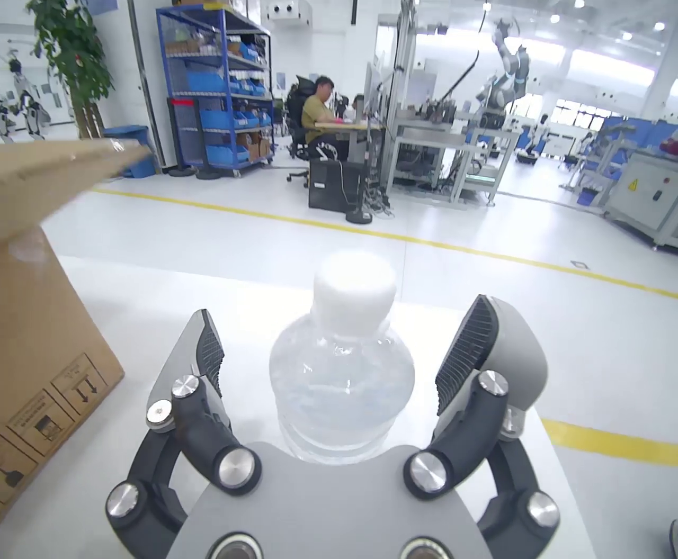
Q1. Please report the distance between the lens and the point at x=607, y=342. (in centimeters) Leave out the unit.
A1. 126.0

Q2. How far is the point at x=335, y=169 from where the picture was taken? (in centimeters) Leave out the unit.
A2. 235.8

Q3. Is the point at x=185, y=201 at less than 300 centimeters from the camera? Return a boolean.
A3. True

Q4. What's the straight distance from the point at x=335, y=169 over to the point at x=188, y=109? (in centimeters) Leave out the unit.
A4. 197.1

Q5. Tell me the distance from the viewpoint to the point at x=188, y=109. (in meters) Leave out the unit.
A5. 2.799

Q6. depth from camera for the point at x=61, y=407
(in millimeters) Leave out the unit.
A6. 196

